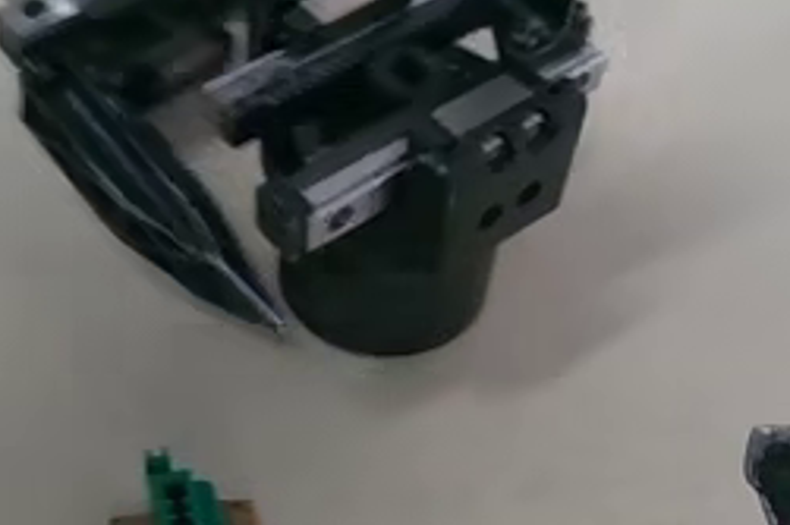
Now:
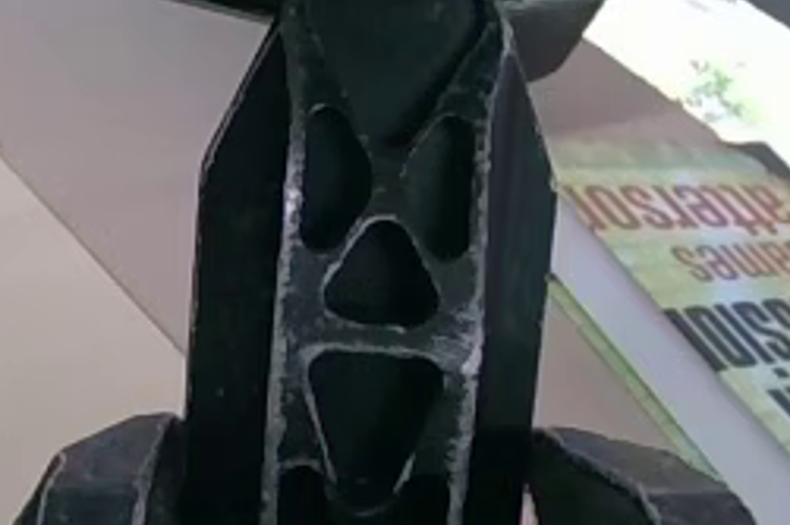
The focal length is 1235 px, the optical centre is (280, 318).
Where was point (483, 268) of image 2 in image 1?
moved
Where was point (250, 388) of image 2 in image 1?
moved
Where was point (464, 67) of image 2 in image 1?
moved
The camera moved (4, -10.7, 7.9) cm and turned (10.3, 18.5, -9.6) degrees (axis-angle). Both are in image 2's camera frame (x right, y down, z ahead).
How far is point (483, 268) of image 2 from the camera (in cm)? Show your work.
Same point in image 1: it moved, so can't triangulate
Depth by eye ≈ 8.7 cm
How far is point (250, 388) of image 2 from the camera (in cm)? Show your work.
Same point in image 1: it moved, so can't triangulate
Depth by eye ≈ 8.7 cm
